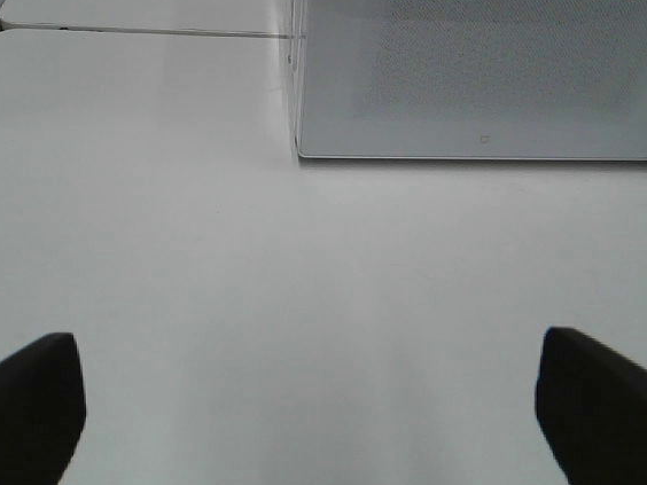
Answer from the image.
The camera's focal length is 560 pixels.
For this image, determine the depth of the microwave @ x=489, y=68. Give it in inches.
Answer:
18.0 inches
Figure out whether the point at x=485, y=450 or the point at x=180, y=287 is nearer the camera.
Answer:
The point at x=485, y=450
farther from camera: the point at x=161, y=412 than the point at x=223, y=101? (Y/N)
Answer:
N
How far back from the lens is the point at x=201, y=118, in inches?
Answer:
22.3 inches
Tell me the distance between the camera and the point at x=106, y=148. Give it in inches.
Answer:
20.8 inches
Please report the distance between the lens and the point at x=521, y=158. Give it in inches.
Answer:
21.1 inches
